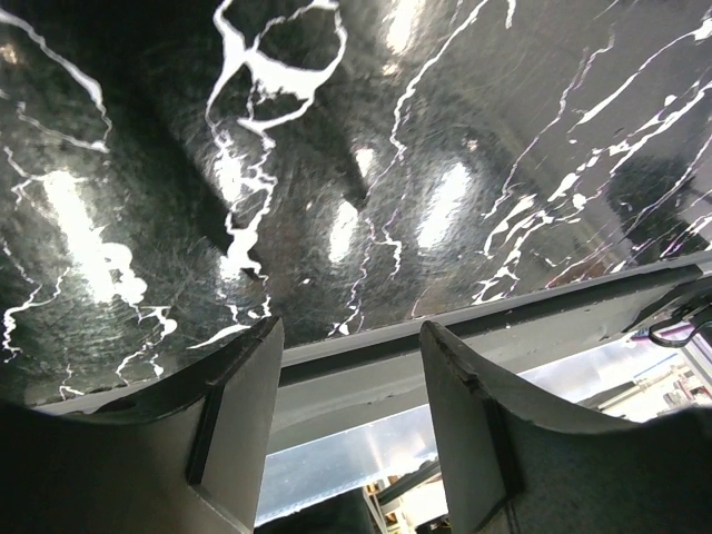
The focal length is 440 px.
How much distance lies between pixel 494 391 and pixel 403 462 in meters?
0.61

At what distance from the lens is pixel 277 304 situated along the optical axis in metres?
0.16

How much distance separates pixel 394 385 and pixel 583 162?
7.45 inches

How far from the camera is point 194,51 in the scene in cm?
8.0

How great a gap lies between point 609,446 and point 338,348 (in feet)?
0.63

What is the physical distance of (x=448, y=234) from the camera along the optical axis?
0.548 feet

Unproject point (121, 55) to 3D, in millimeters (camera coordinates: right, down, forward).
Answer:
(-42, -38, 76)

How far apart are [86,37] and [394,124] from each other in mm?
68

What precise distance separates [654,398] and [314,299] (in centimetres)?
130.4

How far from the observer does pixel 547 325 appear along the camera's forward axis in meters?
0.32

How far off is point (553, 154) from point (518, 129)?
0.03 meters

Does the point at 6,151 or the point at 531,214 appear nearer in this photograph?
the point at 6,151

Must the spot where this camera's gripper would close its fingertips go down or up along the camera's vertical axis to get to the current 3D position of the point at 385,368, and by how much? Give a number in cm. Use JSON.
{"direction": "down", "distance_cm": 4.0}

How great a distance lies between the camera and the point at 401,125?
113mm

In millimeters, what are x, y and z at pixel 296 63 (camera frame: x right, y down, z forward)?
(-13, -43, 89)

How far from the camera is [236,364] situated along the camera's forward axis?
0.317ft

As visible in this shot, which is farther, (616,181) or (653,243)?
(653,243)

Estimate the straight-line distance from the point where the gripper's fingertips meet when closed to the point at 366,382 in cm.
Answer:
13.1

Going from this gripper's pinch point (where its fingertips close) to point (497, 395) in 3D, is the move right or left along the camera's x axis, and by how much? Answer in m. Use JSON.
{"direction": "right", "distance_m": 0.028}

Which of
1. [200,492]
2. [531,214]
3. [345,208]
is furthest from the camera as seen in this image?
[531,214]

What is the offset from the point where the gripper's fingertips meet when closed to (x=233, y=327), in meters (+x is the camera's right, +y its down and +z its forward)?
(-0.045, 0.002, 0.015)

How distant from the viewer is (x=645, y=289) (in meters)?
0.35

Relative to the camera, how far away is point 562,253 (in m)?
0.22

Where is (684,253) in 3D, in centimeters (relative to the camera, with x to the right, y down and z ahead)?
(23.5, -1.3, 30.8)

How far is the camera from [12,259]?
0.10 m

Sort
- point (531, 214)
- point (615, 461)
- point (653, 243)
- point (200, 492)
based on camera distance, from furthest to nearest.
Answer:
point (653, 243) > point (531, 214) > point (200, 492) > point (615, 461)
